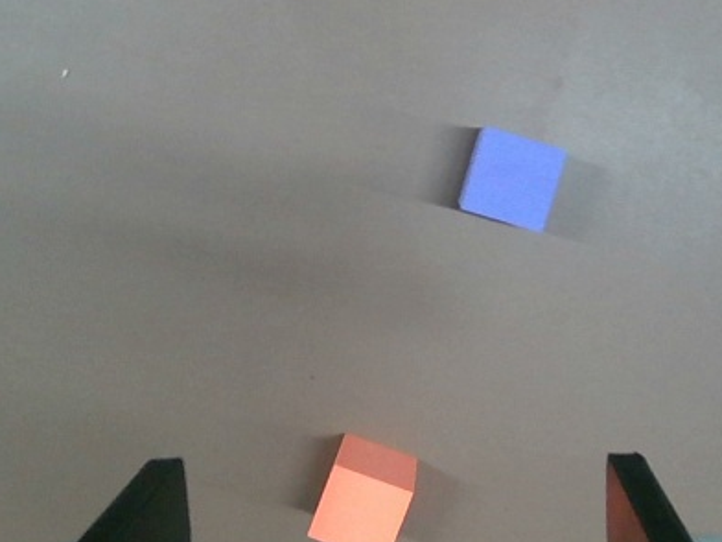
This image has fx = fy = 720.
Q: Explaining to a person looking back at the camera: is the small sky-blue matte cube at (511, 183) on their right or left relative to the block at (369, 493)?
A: Left
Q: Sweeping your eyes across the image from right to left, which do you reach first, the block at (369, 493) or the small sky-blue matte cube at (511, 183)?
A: The small sky-blue matte cube
